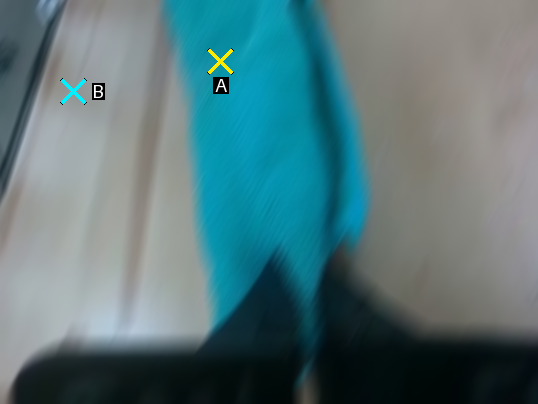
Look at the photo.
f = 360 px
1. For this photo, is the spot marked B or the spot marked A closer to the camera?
spot marked A
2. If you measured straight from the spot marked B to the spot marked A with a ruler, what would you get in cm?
14.1
